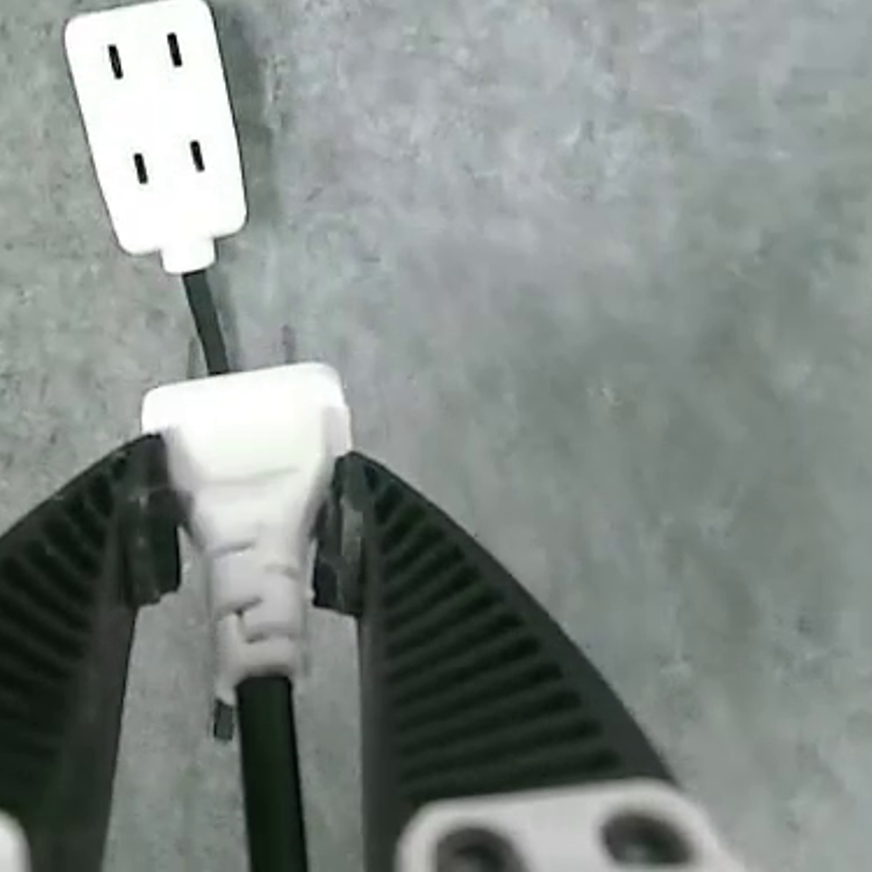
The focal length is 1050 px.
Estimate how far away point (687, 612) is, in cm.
28.4
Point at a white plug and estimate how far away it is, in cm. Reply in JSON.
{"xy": [145, 59], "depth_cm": 20.7}
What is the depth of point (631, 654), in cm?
28.5
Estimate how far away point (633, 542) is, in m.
0.276
